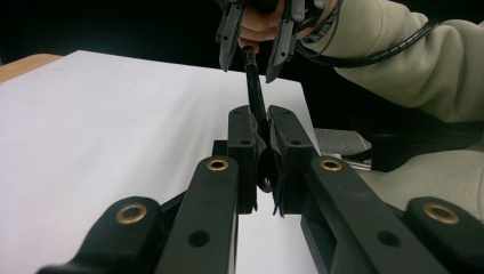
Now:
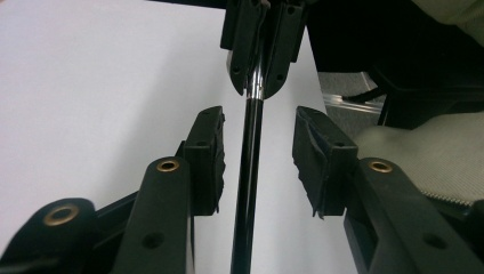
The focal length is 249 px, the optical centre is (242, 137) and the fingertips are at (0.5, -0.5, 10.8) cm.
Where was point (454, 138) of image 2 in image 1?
[428, 172]
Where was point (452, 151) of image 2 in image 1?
[427, 182]
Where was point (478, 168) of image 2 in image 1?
[449, 192]
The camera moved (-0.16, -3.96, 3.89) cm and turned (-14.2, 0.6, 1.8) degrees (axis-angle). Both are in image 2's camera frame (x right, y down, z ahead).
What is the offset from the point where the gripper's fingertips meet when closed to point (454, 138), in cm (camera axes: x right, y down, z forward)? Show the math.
Match in image 1: (428, 172)
Lens distortion: small
Without the rotation = (428, 172) rotated by (14.2, -0.6, -1.8) degrees = (424, 104)
Shift in y = 104 − 138 = -34 px
Pixels from centre = 104 − 137 = -33 px
Depth = (focal length × move down − pixels from centre × move ahead) / shift = (249 × (-3.96) − (-33) × 3.89) / (-34) = (-986.04 − (-128.37)) / (-34) = -857.67 / (-34) = 25.2 cm
Right of the camera ≈ 21.8 cm
Down from the camera ≈ 0.2 cm
From the fingertips = (right, down, depth) − fingertips = (21.8, 0.2, 25.2) − (0.5, -0.5, 10.8) = (21.3, 0.7, 14.4) cm
Would the fingertips close on that exact spot? no
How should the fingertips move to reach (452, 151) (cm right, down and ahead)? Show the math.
Match in image 1: (427, 182)
Lens distortion: small
Without the rotation = (427, 182) rotated by (14.2, -0.6, -1.8) degrees = (421, 114)
Shift in y = 114 − 151 = -37 px
Pixels from centre = 114 − 137 = -23 px
Depth = (focal length × move down − pixels from centre × move ahead) / shift = (249 × (-3.96) − (-23) × 3.89) / (-37) = (-986.04 − (-89.47)) / (-37) = -896.57 / (-37) = 24.2 cm
Right of the camera ≈ 20.7 cm
Down from the camera ≈ 1.4 cm
From the fingertips = (right, down, depth) − fingertips = (20.7, 1.4, 24.2) − (0.5, -0.5, 10.8) = (20.2, 1.9, 13.4) cm
Would the fingertips close on that exact spot? no
